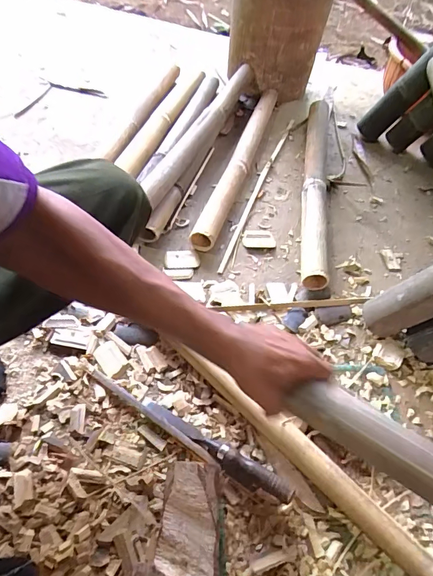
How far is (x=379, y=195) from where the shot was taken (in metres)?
0.92

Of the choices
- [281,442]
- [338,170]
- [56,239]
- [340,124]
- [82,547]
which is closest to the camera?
[56,239]

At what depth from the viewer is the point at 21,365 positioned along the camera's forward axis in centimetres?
62.2

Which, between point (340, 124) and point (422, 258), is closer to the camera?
point (422, 258)

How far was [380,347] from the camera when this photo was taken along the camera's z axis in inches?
27.18

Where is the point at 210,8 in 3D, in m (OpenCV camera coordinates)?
(-0.032, -1.394, 1.920)

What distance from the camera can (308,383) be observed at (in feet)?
1.50

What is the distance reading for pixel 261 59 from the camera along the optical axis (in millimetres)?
1071

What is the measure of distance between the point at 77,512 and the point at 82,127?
878 mm

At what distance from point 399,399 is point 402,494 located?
139 millimetres

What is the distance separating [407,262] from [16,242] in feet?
2.43

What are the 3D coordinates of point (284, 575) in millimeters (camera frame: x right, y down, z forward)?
(82, 349, 496)

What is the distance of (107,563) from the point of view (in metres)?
0.48

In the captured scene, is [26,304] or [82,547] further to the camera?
[82,547]

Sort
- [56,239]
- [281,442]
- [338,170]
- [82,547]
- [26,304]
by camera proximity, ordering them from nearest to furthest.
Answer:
[56,239] → [26,304] → [82,547] → [281,442] → [338,170]

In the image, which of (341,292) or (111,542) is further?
(341,292)

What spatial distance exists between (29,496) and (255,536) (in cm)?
29.5

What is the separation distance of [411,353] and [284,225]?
0.35 m

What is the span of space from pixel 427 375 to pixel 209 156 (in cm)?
64.3

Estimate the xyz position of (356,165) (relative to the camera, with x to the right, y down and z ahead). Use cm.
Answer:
(35.4, -31.1, 99.1)

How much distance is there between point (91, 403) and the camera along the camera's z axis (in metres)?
0.59

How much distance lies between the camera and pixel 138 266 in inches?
15.39

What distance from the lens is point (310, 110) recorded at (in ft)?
3.52
